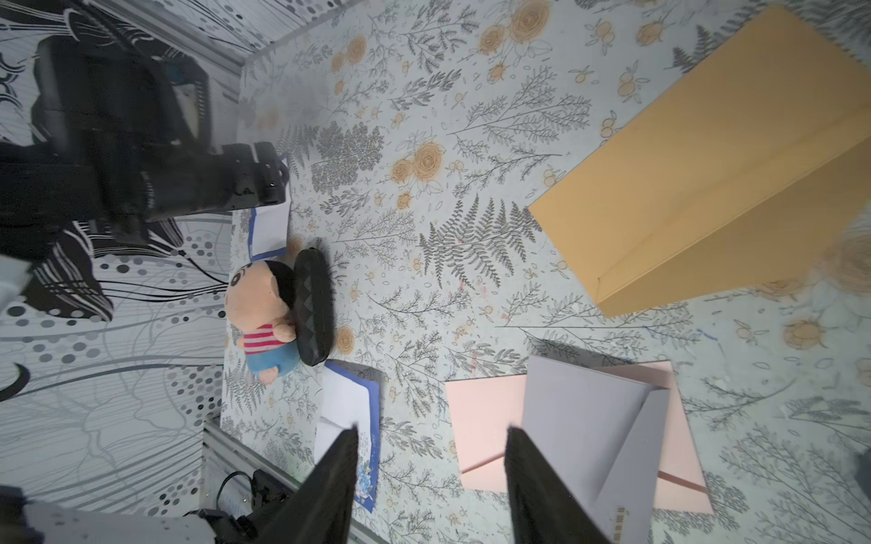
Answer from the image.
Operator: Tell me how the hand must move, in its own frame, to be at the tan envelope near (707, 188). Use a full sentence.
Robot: The TCP reaches the tan envelope near (707, 188) after a tool-frame translation of 0.218 metres to the right, 0.035 metres up and 0.185 metres forward.
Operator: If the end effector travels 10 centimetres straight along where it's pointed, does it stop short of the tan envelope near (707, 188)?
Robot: Yes.
